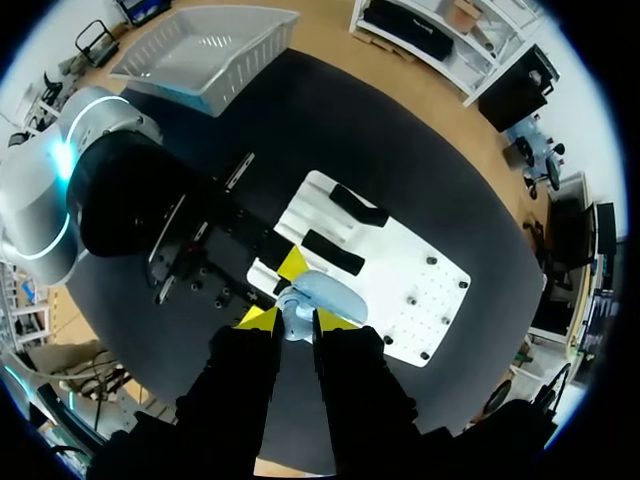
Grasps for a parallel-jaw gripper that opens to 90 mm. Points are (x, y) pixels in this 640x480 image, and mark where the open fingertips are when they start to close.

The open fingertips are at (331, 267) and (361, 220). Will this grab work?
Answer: No

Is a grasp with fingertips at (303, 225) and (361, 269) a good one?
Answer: No

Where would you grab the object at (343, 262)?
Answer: [[325, 276], [349, 237]]

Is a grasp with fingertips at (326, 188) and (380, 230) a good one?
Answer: Yes

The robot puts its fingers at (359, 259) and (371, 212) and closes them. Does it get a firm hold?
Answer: No

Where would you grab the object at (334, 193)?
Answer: [[345, 224], [362, 194]]

